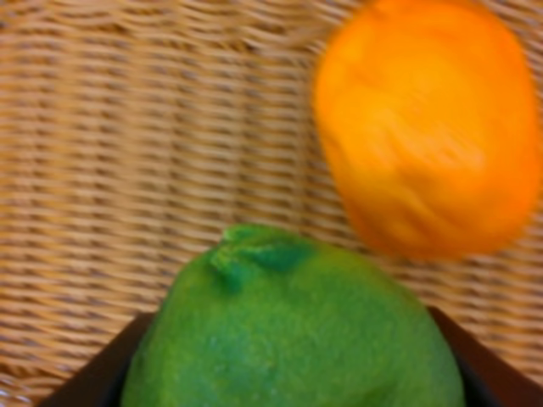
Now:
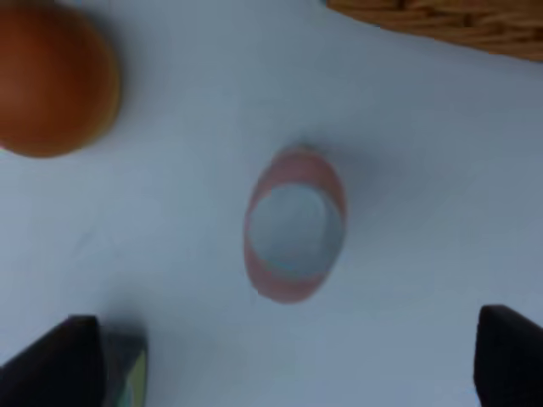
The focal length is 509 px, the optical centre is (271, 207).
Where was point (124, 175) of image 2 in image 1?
out of view
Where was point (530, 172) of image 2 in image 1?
out of view
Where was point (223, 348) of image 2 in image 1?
out of view
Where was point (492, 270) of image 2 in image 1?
out of view
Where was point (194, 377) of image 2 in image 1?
out of view
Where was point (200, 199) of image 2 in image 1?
out of view
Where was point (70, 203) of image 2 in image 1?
out of view
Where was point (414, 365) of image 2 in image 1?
out of view
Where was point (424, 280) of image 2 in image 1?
out of view
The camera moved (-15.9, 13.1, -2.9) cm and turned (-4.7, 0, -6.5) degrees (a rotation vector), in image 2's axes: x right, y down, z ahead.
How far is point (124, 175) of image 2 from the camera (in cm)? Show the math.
Same point in image 1: out of view, so can't triangulate
Estimated depth ≈ 26.5 cm
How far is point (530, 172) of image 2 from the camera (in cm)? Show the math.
Same point in image 1: out of view, so can't triangulate
Estimated depth ≈ 26.5 cm
